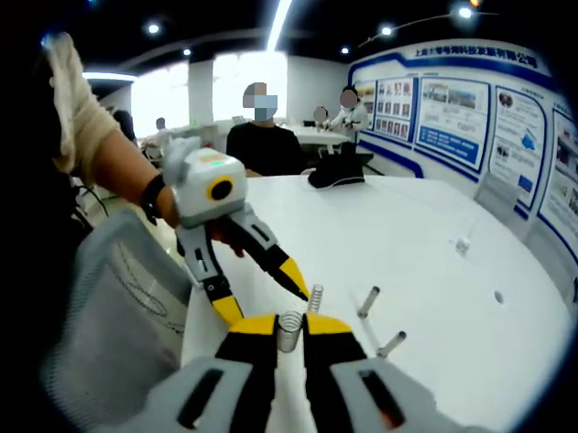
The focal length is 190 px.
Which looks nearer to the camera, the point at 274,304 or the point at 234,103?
the point at 274,304

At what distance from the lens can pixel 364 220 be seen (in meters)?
0.456

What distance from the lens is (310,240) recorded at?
386 millimetres

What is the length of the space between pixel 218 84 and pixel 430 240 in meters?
4.852

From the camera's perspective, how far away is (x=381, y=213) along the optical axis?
0.489 m

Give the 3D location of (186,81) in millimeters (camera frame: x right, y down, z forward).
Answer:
(-2400, -3175, 3210)

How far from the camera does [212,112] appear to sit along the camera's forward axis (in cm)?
380.4

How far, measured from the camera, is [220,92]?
3597 mm

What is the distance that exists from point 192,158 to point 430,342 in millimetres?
372

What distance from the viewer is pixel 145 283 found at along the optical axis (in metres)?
1.153

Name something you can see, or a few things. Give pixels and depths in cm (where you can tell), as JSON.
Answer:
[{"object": "table", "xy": [398, 234], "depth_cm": 40.4}, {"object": "spring", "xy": [289, 330]}]

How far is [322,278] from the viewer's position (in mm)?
297

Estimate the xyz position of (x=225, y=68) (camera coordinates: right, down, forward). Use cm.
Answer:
(-147.5, -346.9, 332.0)

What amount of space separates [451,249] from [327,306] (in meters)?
0.364

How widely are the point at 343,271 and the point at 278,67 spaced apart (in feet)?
15.941

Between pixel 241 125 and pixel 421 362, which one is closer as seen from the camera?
pixel 421 362

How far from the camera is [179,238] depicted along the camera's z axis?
0.169m

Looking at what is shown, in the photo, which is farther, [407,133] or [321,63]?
[321,63]
